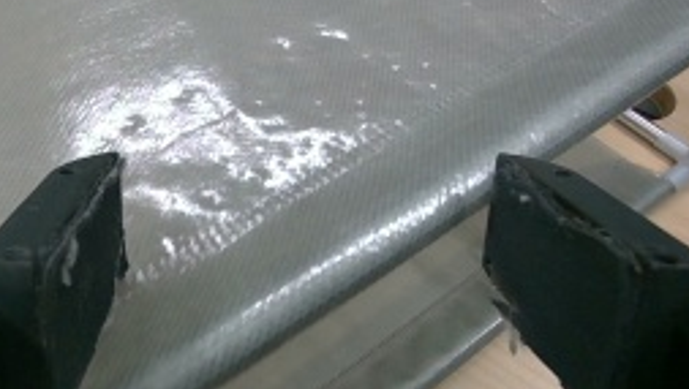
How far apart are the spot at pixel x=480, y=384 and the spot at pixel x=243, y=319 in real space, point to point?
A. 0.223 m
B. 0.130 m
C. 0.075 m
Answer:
A
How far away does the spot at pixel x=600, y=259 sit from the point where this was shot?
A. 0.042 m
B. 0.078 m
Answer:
B
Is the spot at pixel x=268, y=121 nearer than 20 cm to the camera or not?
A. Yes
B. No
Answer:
A
